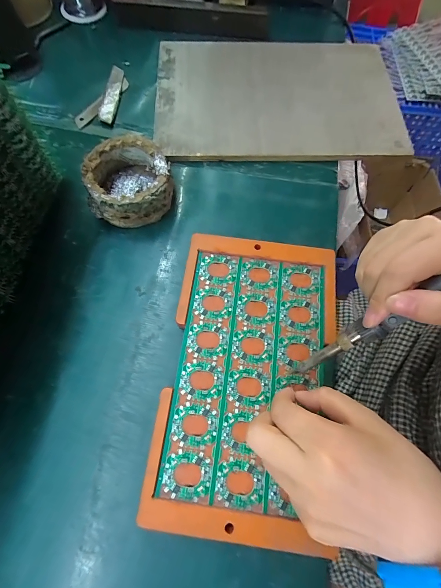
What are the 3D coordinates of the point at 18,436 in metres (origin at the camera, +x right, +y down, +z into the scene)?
(-0.161, 0.114, 0.237)

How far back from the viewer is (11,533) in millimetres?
216

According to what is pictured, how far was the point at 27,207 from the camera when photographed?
276 mm

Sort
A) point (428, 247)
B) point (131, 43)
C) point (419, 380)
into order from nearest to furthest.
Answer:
point (428, 247)
point (419, 380)
point (131, 43)

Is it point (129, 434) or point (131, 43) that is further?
point (131, 43)

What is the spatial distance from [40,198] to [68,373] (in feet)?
0.56

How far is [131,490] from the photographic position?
0.23 meters

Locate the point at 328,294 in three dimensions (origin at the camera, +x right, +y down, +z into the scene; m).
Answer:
(0.100, 0.000, 0.275)

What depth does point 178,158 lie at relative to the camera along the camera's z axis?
0.34 metres

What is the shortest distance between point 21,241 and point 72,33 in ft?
1.12

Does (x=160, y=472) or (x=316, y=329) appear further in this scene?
(x=316, y=329)

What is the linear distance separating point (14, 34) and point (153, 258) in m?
0.35

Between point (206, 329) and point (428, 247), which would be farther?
point (206, 329)

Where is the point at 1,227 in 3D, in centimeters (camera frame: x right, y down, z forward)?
(-18.5, -5.6, 25.1)

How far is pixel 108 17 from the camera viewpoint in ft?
1.35

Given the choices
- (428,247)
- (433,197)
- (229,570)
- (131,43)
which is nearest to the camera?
(428,247)

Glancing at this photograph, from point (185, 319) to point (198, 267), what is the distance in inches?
2.10

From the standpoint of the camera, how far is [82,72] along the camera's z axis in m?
0.40

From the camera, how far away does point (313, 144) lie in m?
0.34

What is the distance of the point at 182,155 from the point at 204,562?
37.0 cm

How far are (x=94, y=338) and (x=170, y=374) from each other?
7.6 centimetres

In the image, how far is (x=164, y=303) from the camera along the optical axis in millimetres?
282

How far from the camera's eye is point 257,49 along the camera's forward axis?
396 mm
